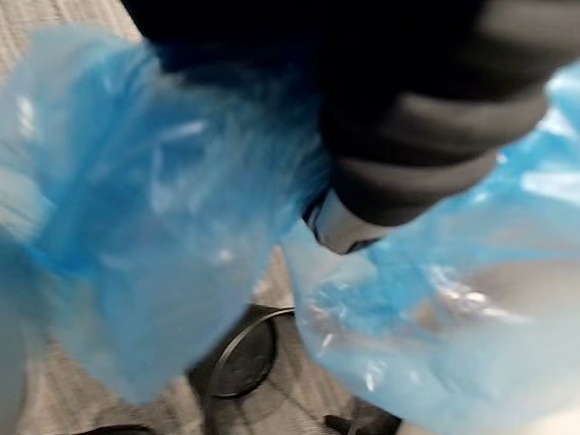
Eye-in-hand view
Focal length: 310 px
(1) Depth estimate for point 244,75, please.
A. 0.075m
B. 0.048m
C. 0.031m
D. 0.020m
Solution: A. 0.075m
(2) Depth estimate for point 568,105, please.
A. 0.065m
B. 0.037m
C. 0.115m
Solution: C. 0.115m
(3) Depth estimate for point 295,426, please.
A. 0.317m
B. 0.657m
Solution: B. 0.657m
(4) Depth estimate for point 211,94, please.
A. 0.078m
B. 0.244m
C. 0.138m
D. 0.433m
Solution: A. 0.078m
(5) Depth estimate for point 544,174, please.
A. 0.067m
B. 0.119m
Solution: B. 0.119m
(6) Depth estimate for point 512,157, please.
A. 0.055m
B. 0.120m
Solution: B. 0.120m
